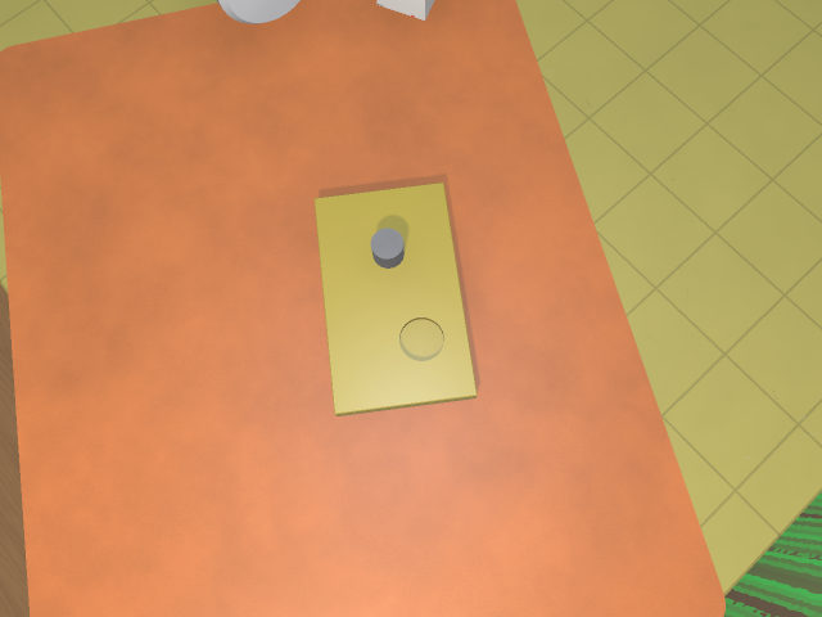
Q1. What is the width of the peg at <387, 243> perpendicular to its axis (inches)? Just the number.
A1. 0.7

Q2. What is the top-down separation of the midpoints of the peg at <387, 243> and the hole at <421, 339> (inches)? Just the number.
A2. 2.1

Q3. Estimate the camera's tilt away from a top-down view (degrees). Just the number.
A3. 16

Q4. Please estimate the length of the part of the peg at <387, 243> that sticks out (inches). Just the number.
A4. 0.6

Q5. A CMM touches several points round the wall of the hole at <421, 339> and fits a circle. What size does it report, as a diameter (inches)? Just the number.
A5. 1.0

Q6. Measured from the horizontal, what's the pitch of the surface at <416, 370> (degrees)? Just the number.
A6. 0

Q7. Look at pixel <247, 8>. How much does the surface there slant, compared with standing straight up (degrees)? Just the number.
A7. 0

